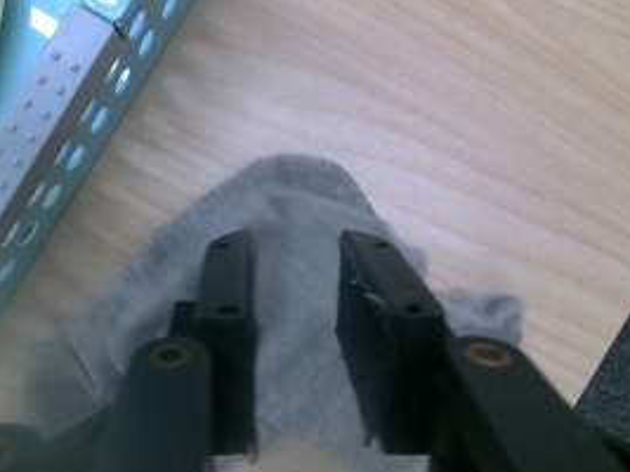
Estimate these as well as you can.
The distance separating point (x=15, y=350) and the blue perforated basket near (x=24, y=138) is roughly 0.11 metres.
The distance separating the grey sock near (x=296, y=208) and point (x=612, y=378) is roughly 0.91 metres.
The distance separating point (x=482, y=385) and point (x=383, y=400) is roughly 0.02 metres.
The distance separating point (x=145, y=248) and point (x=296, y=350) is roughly 0.07 metres.
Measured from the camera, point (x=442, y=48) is 0.20 metres away.
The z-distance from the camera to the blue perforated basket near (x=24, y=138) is 0.10 metres.
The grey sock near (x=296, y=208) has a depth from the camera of 0.19 metres.
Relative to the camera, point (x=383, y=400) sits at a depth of 0.08 metres.
